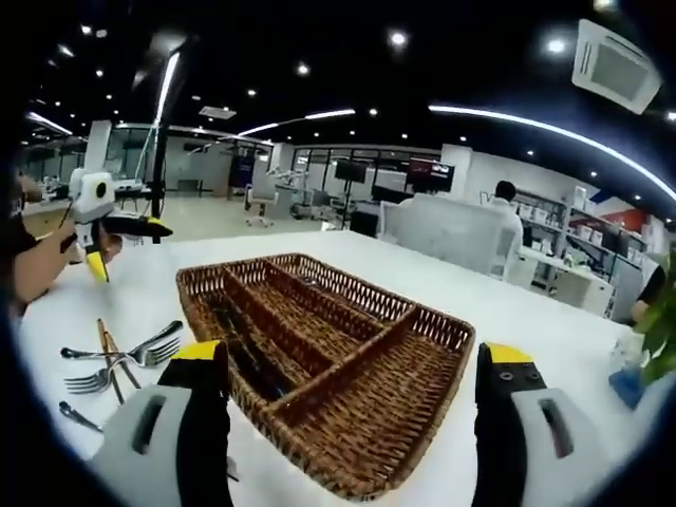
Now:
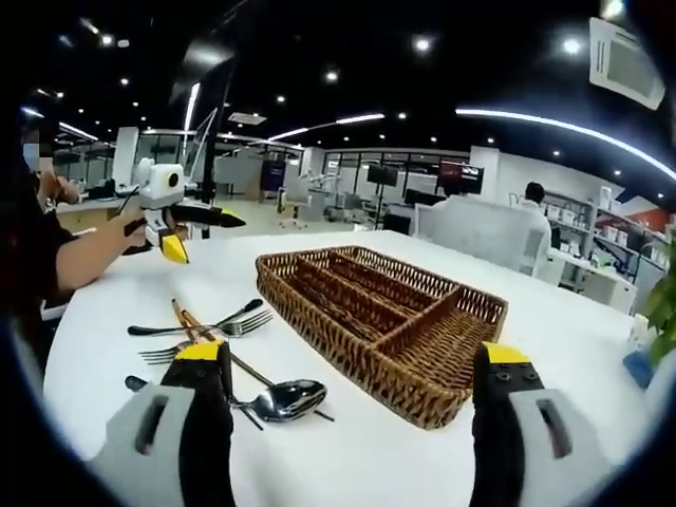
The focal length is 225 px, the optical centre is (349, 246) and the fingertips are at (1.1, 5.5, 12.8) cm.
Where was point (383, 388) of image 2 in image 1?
[294, 451]
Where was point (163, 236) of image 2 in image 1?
[88, 252]
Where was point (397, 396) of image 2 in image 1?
[311, 464]
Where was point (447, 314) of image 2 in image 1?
[398, 341]
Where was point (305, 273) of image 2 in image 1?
[232, 289]
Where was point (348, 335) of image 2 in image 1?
[244, 388]
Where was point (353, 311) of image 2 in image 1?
[277, 340]
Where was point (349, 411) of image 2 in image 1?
[257, 470]
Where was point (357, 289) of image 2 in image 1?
[280, 315]
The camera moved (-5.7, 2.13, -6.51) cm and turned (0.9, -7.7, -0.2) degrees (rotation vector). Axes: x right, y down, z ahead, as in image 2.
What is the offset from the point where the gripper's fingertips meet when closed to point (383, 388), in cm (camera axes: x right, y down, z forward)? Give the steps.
Match in image 1: (294, 451)
Lens distortion: too large to triangulate
Estimated depth ~ 16.7 cm
Right of the camera ~ 3.0 cm
Down from the camera ~ 12.5 cm
From the fingertips = (right, down, depth) - fingertips = (3.0, 12.5, 16.7) - (1.1, 5.5, 12.8) = (1.9, 7.0, 3.9) cm
Is that point where the fingertips would close? no
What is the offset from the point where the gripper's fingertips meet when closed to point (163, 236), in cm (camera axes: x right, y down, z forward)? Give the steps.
Match in image 1: (88, 252)
Lens distortion: too large to triangulate
Estimated depth ~ 20.6 cm
Right of the camera ~ -23.2 cm
Down from the camera ~ -1.3 cm
From the fingertips = (right, down, depth) - fingertips = (-23.2, -1.3, 20.6) - (1.1, 5.5, 12.8) = (-24.3, -6.8, 7.8) cm
Is that point where the fingertips would close? no
